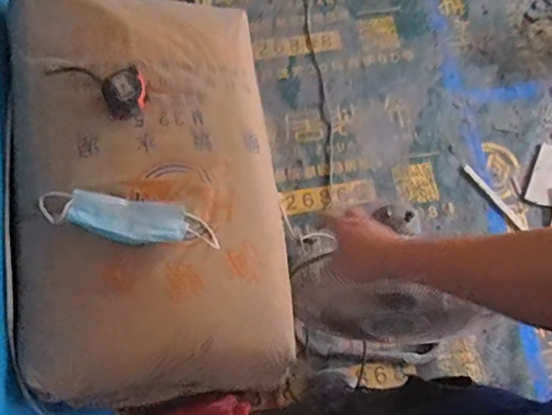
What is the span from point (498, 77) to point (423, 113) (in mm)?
270

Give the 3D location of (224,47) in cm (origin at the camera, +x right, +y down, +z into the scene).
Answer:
(-8.7, -26.9, 98.1)

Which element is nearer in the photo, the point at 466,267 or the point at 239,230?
the point at 466,267

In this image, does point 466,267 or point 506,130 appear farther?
point 506,130

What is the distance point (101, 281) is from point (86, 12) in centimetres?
43.4

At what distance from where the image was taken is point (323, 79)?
1692 mm

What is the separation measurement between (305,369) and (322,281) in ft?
1.337

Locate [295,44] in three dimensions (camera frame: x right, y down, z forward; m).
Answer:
(0.059, -0.480, 1.721)

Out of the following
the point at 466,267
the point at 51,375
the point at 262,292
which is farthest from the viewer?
the point at 262,292

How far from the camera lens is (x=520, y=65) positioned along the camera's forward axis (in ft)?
5.630

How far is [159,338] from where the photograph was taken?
790 millimetres

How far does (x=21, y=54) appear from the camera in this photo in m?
0.898

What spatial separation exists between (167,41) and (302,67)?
78.1 centimetres

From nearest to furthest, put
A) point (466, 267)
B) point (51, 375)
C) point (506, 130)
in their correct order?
point (466, 267)
point (51, 375)
point (506, 130)

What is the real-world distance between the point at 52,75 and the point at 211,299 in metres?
0.425

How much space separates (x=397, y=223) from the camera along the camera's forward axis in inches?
45.27

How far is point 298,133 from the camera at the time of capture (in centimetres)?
161.1

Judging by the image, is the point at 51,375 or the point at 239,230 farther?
the point at 239,230

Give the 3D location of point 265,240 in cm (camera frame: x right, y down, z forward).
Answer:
(-1.7, 5.4, 89.6)

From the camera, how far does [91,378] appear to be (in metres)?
0.760

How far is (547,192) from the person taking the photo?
1.567 metres

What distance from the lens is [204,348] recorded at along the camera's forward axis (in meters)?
0.808

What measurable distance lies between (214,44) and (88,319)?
0.501 metres
